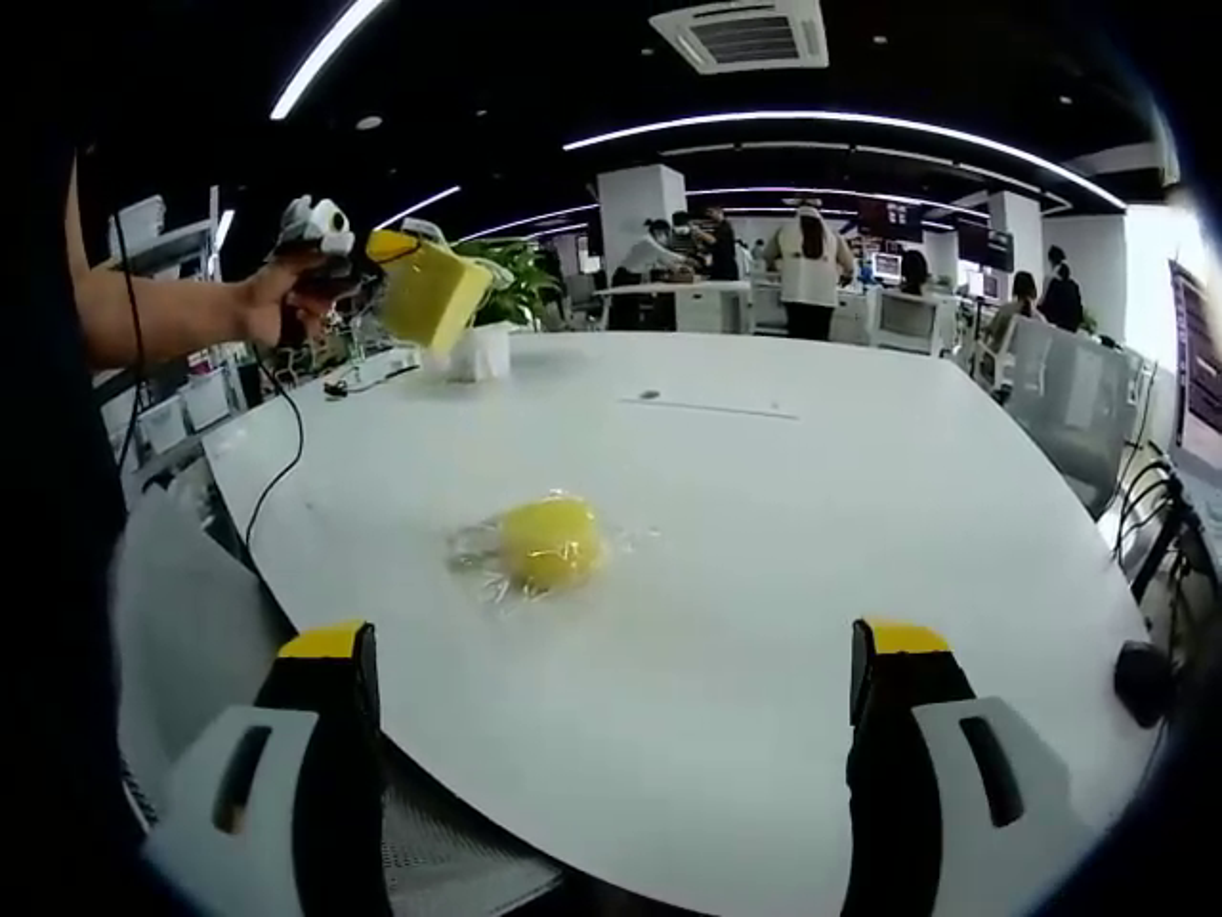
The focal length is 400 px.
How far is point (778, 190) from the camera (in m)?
4.898
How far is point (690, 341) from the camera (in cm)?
105.6
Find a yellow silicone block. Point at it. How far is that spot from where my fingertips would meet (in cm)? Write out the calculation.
Where the fingertips would meet: at (648, 615), depth ≈ 12.8 cm
Yellow silicone block: at (548, 535), depth ≈ 29.9 cm
Ahead = object depth - fingertip depth = 29.9 - 12.8 = 17.1 cm
Right of the fingertips ≈ -6.1 cm
Down from the fingertips ≈ 0.8 cm
Total distance = sqrt(ahead^2 + right^2 + down^2) = sqrt(17.1^2 + (-6.1)^2 + 0.8^2) = 18.2 cm
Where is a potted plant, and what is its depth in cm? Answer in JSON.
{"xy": [516, 297], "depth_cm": 83.0}
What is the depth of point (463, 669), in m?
0.229
